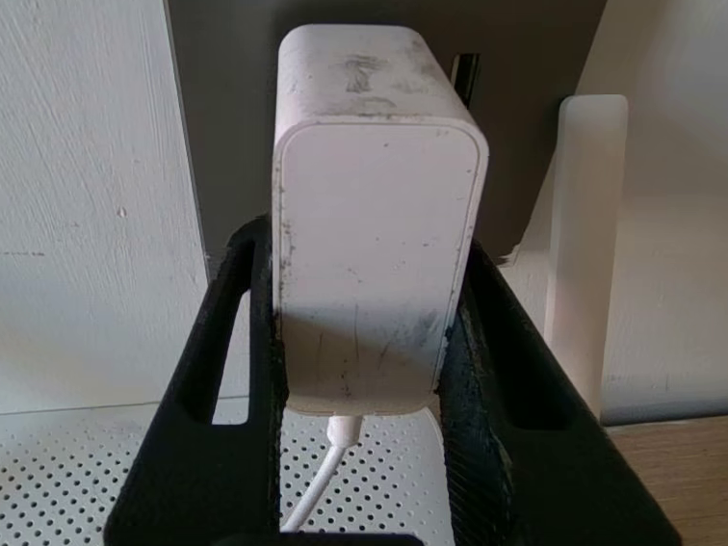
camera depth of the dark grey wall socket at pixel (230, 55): 5.0 inches.
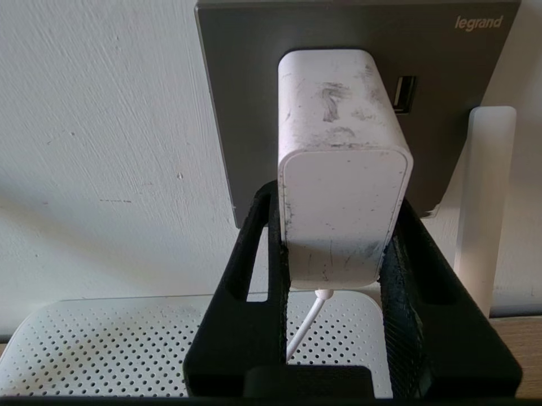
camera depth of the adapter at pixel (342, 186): 3.5 inches.
